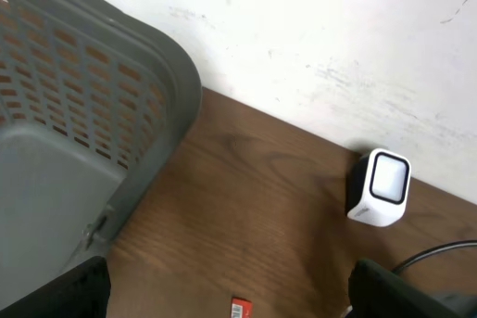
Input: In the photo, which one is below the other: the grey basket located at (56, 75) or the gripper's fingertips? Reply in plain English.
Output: The gripper's fingertips appear below the grey basket located at (56, 75) in the photo.
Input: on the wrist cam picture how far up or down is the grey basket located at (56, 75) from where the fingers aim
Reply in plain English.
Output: 0.5 inches up.
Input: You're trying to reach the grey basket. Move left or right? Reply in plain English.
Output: The grey basket? left.
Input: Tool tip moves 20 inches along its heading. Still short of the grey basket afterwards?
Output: No.
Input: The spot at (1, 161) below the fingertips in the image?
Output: No.
